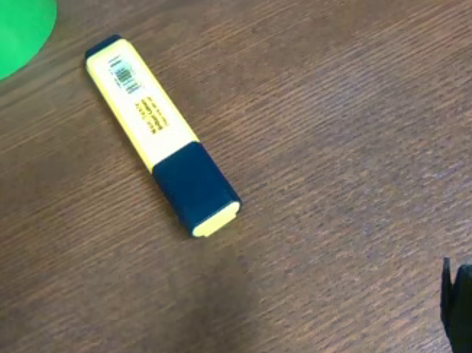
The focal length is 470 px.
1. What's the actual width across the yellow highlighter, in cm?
2.3
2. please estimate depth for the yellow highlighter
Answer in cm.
18.9
